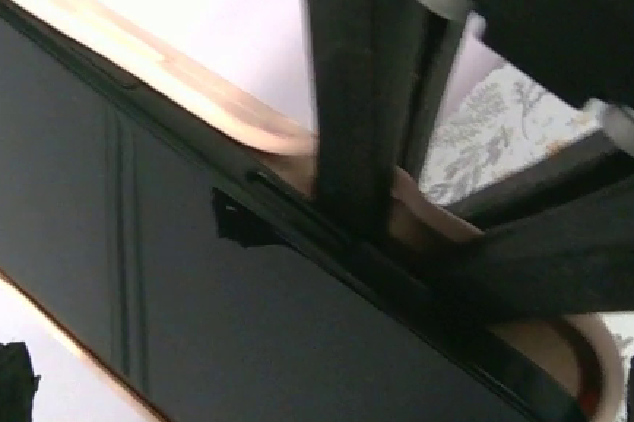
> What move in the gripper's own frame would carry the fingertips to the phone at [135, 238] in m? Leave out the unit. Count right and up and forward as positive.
(-0.034, 0.011, 0.020)
